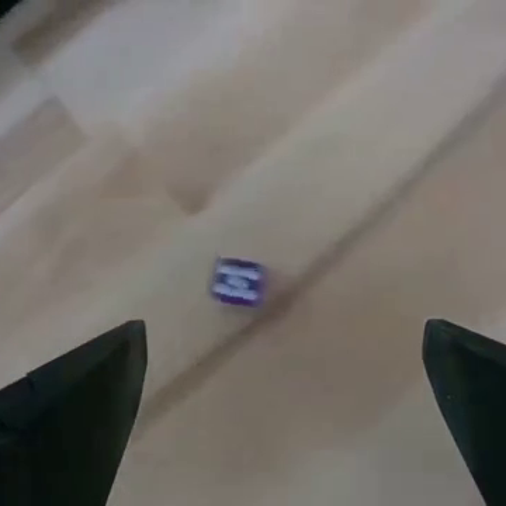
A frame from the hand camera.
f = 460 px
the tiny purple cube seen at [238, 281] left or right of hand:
left
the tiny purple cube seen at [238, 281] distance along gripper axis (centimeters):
3
